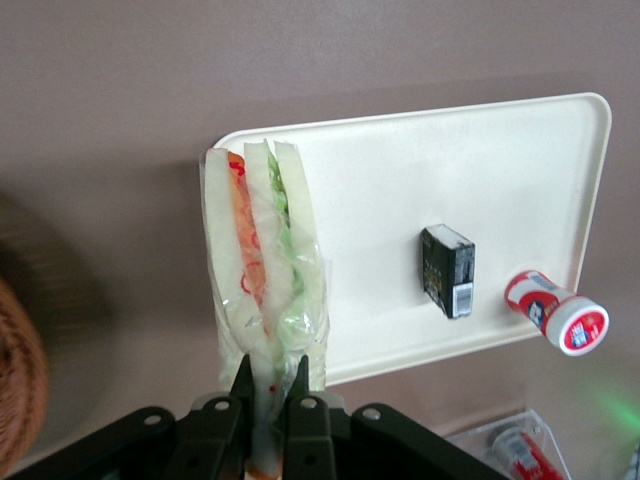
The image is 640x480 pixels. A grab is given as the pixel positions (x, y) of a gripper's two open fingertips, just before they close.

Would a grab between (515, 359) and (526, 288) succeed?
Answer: No

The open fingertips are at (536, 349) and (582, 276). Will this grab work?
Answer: Yes

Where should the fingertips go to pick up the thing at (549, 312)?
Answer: [[535, 343], [585, 284]]

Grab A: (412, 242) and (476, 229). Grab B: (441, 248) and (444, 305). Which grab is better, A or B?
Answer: A

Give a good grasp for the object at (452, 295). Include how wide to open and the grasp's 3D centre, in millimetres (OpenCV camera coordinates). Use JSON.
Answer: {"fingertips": [[409, 275], [476, 263]], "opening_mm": 72, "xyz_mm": [117, 23, 374]}

